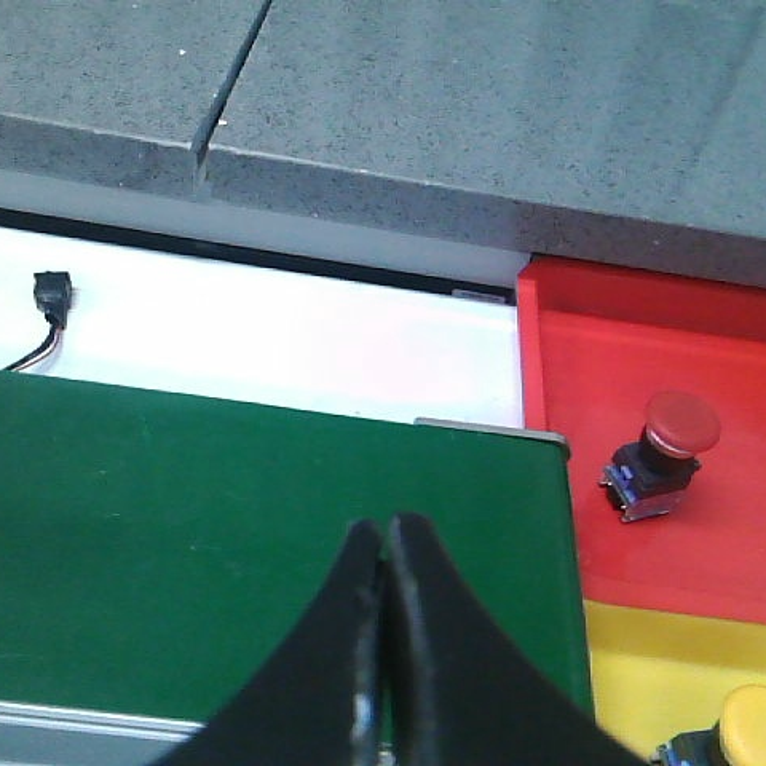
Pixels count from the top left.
If a left-to-right scan line sweeps across the photo, does it pass the gripper before or after the black connector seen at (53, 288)? Return JSON.
Answer: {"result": "after"}
Which way should the black connector slide to reach the farther side edge of the photo, left or right? Return JSON.
Answer: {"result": "right"}
